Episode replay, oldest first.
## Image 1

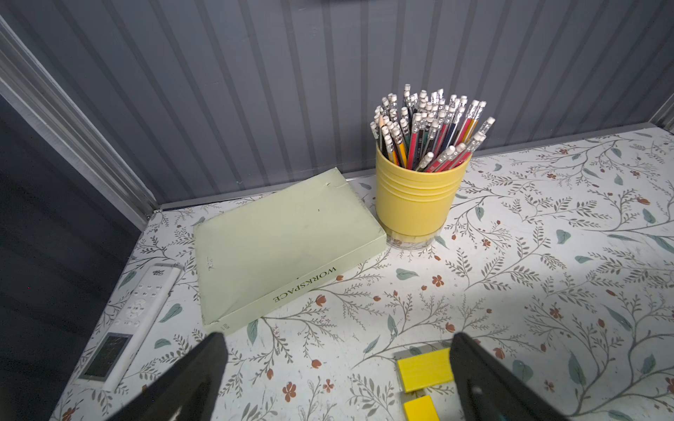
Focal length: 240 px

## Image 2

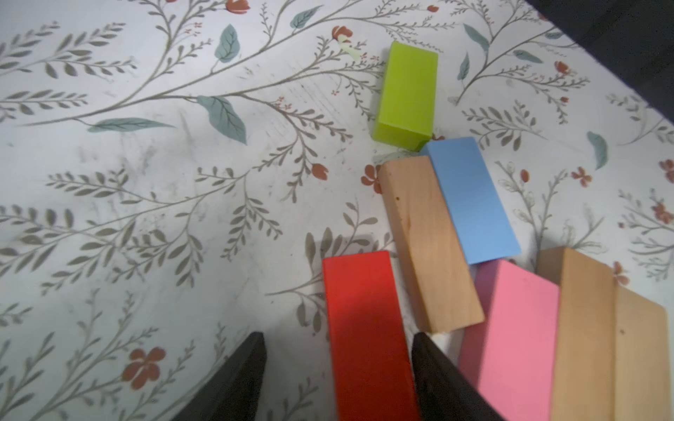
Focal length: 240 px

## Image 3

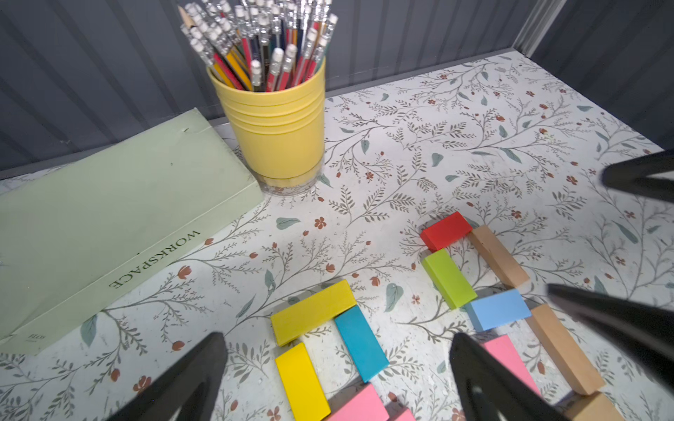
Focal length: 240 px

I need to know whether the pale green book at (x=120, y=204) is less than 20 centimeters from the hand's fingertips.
No.
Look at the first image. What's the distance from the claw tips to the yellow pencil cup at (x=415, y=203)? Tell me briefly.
roughly 23.1 centimeters
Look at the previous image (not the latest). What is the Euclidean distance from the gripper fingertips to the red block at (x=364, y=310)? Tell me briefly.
Something like 1.7 centimeters.
